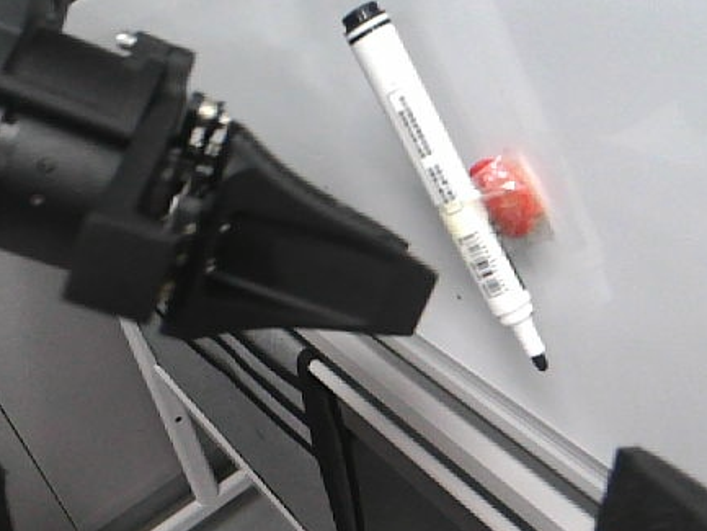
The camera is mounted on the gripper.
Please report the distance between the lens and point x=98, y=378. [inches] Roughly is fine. 43 inches
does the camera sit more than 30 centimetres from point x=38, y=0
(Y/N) N
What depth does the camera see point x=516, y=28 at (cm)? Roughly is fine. 25 centimetres
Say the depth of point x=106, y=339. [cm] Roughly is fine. 106 centimetres
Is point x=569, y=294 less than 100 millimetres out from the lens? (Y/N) N
